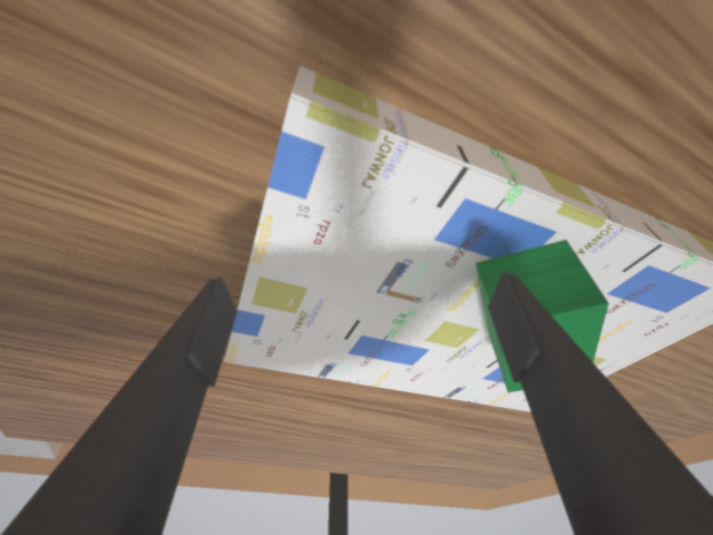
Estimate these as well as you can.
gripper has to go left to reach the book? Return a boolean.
false
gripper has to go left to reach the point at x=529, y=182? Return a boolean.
false
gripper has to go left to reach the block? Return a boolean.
false
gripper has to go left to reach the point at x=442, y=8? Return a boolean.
false
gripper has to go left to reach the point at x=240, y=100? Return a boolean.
true
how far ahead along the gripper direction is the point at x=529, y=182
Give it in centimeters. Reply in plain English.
4.2 cm or so.
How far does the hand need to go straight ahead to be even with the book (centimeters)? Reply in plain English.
3.5 cm in the pointing direction.
